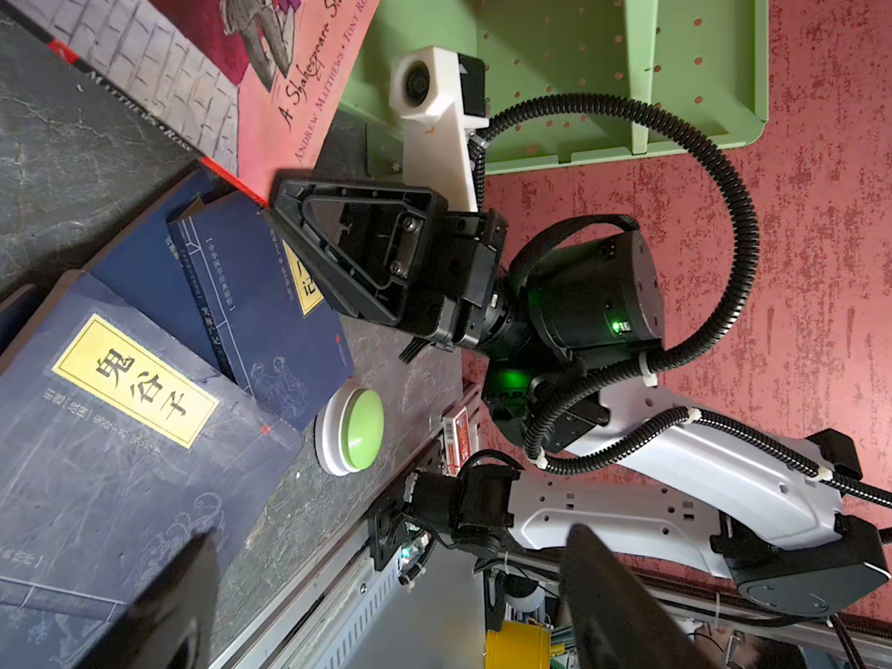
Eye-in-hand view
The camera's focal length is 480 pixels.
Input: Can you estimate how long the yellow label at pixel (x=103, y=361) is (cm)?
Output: 8.7 cm
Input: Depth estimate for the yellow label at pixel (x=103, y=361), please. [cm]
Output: 24.2 cm
